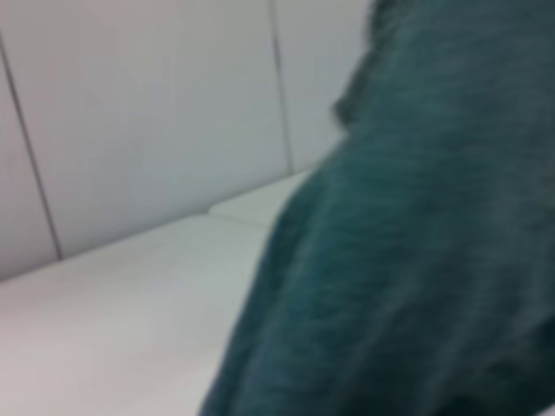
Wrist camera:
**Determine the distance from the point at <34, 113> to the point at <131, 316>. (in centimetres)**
I get 30.1 cm.

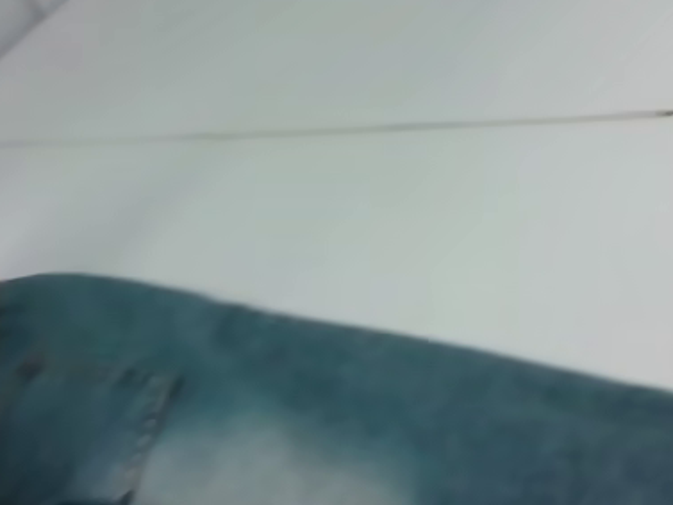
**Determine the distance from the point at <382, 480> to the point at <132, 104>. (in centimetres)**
I get 49.0 cm.

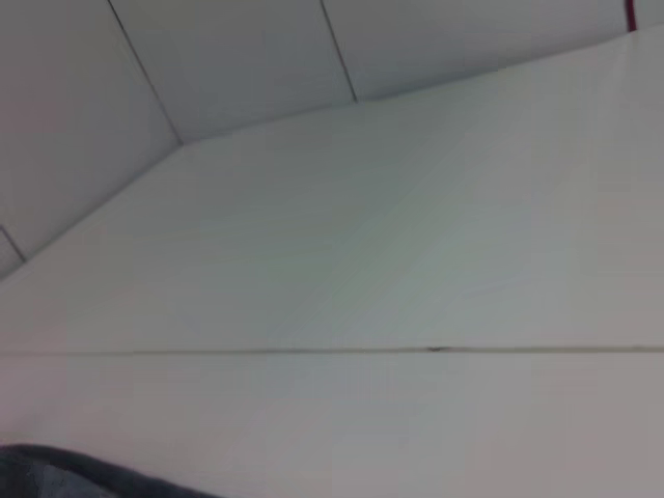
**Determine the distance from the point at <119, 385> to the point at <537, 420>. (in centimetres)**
I get 36.3 cm.

